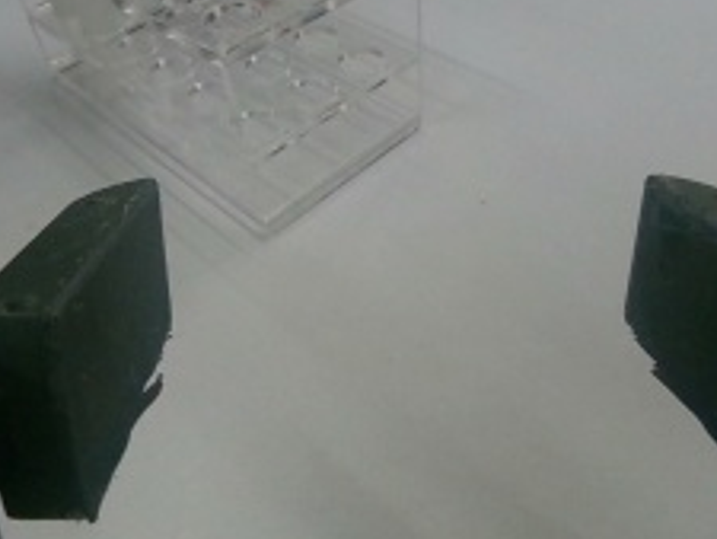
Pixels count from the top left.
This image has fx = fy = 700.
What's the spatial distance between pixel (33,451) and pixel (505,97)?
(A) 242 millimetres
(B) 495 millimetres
A
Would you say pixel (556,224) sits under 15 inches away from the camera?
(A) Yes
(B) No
A
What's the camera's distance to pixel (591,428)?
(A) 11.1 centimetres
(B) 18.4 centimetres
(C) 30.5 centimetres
B
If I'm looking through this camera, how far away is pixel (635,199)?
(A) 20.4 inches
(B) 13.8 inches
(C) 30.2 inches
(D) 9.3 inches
D
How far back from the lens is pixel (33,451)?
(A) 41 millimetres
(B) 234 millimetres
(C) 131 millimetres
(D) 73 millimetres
D
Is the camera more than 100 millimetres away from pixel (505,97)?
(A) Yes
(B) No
A
